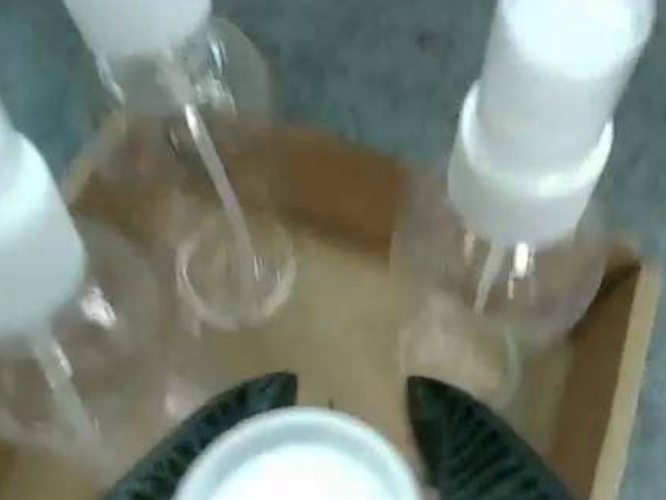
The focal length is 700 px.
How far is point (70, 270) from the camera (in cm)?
9.9
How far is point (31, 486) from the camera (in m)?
0.188
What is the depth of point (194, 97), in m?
0.130
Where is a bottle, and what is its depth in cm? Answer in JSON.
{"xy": [183, 86], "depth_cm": 12.7}
